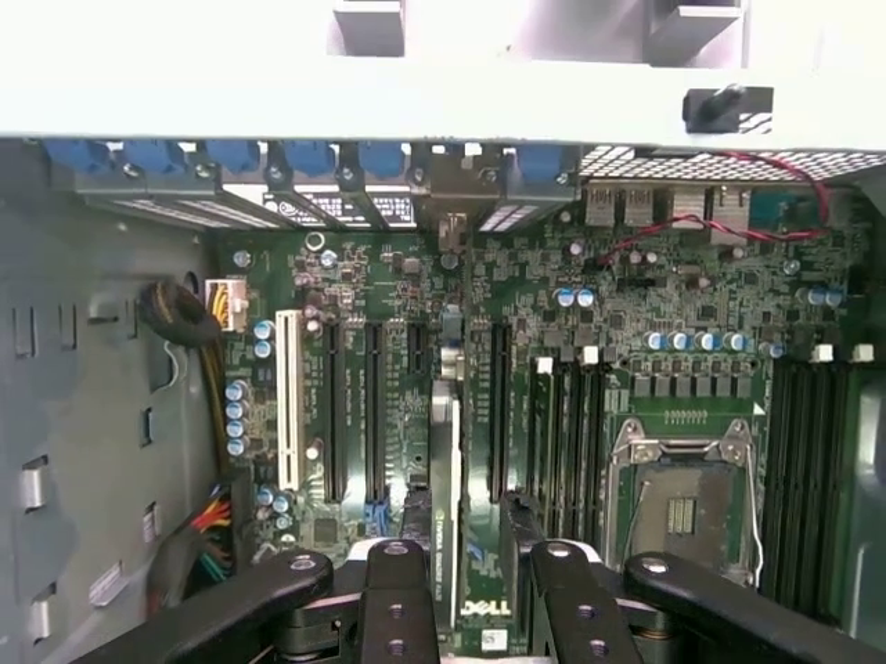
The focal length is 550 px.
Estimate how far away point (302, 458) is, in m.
0.266
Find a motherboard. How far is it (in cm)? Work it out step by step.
Pixel: (601, 379)
Edges: (230, 457), (773, 404)
Size in pixels = √((773 − 230)² + (457 − 404)²) = 546 px
True size ≈ 27.5 cm
Depth = focal length × true size / size in pixels = 550 × 27.5 / 546 = 27.7 cm
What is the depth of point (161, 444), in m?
0.221
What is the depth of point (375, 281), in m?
0.266
